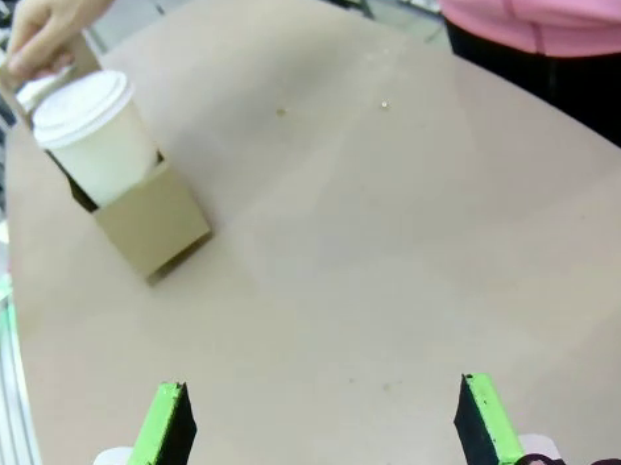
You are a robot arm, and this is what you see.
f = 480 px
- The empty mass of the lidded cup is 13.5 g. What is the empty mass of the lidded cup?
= The empty mass of the lidded cup is 13.5 g.
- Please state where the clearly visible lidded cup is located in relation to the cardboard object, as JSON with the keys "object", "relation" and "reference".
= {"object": "lidded cup", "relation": "in", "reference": "cardboard carrier"}
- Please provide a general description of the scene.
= A hand at the upper left is holding a cardboard carrier containing a lidded cup over a largely empty, light brownish surface. A person wearing a pink top and dark trousers is partly visible at the upper right. The tips of two gripper fingers appear at the bottom of the view.
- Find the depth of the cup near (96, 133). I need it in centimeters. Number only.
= 33.5
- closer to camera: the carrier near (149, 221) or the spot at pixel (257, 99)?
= carrier near (149, 221)
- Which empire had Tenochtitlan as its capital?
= The Aztec Empire
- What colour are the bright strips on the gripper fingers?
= Bright green
